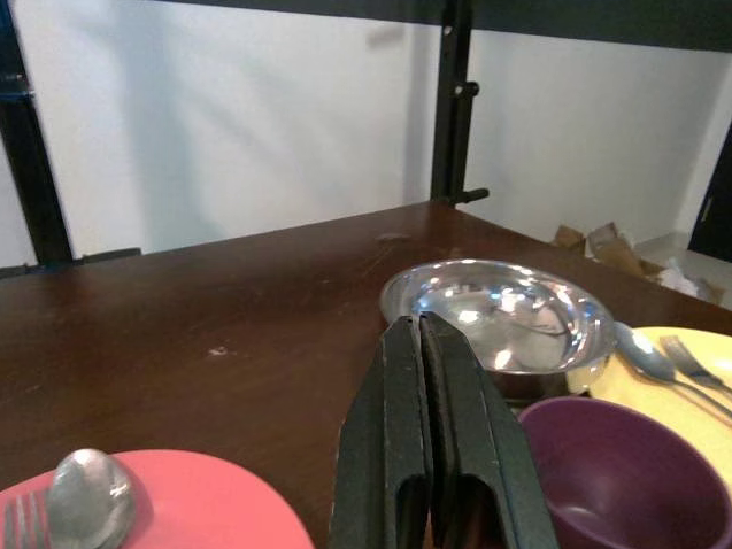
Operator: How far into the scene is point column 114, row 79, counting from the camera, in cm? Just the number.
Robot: 75.6
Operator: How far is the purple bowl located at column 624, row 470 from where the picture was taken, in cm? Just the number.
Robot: 25.3
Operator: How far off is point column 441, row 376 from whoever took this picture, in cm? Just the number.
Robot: 8.1
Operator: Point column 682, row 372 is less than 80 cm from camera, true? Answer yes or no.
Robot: Yes.
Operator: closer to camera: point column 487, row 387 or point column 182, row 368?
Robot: point column 487, row 387
